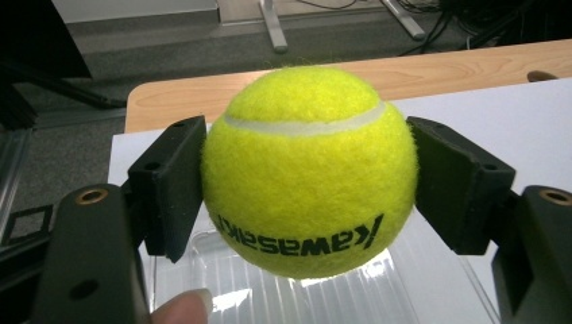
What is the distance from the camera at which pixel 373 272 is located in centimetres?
21.8

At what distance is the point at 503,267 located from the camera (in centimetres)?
7.2

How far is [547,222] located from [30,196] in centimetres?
124.7

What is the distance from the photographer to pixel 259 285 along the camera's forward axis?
0.206 meters

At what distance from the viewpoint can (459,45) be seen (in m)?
1.564

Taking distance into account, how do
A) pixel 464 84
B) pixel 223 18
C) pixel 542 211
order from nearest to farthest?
pixel 542 211 < pixel 464 84 < pixel 223 18

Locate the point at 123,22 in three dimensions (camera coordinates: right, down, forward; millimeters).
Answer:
(-849, -731, 1516)

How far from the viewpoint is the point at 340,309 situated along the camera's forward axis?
0.201 metres

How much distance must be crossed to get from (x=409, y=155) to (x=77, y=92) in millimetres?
1295

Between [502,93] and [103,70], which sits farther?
[103,70]

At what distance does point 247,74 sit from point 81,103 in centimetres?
113.7

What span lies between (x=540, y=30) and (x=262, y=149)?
5.304 ft

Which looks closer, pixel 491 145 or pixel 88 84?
pixel 491 145

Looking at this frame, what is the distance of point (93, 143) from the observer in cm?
108.2

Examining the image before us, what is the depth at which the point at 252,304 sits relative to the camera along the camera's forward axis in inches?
7.81

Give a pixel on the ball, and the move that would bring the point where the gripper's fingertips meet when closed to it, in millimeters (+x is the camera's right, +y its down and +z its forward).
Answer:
(306, 173), offset (1, 8, -30)

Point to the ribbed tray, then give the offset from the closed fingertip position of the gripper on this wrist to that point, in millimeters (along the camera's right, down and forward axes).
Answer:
(283,297), offset (-6, 98, 95)

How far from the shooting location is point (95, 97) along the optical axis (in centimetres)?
111.5

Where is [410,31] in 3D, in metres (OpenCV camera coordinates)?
(0.683, -0.715, 1.595)
